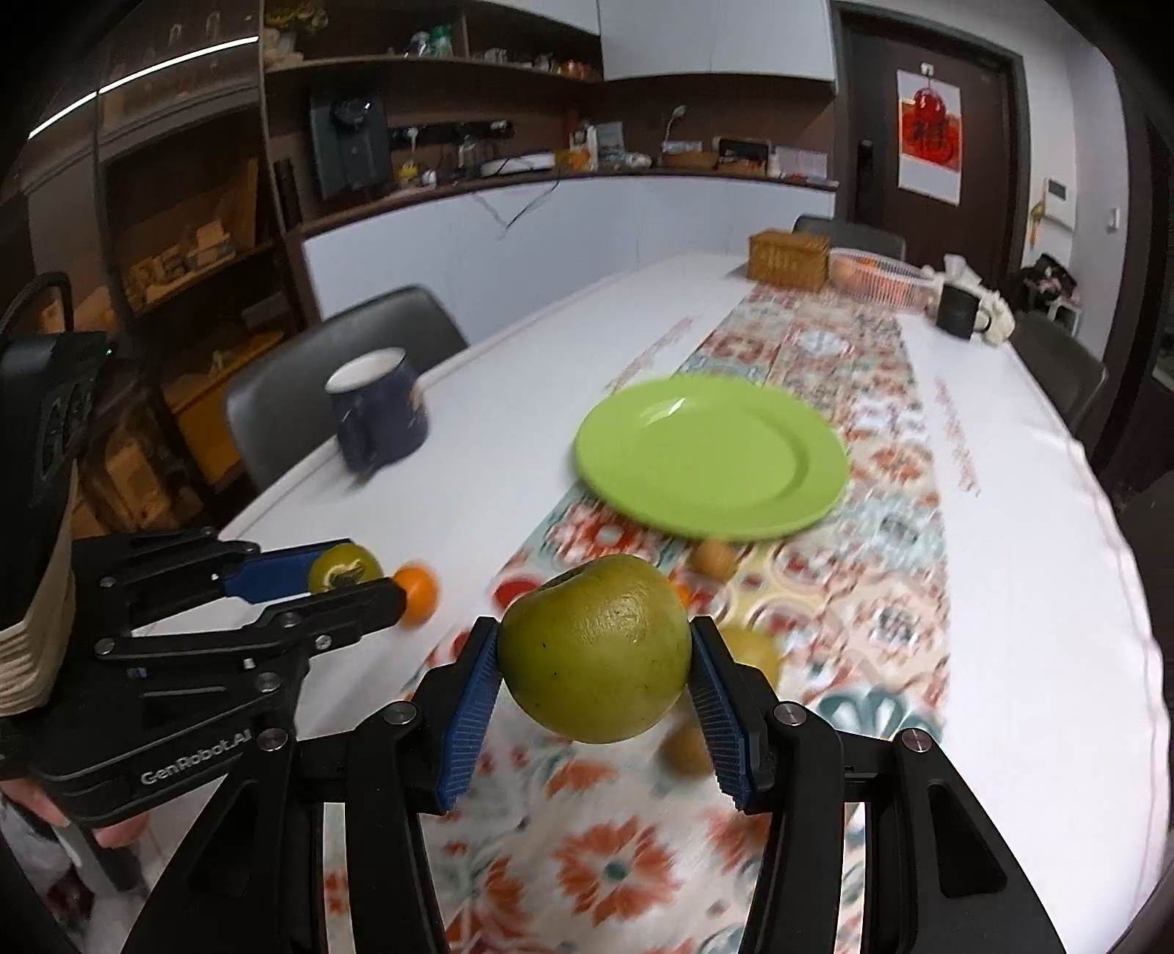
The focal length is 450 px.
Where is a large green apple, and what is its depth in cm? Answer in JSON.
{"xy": [593, 650], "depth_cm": 9.3}
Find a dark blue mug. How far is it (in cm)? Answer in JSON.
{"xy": [376, 398], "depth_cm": 34.7}
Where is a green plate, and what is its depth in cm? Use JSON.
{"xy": [695, 455], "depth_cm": 35.7}
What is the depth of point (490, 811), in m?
0.173
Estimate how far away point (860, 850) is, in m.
0.135
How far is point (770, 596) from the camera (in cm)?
25.5
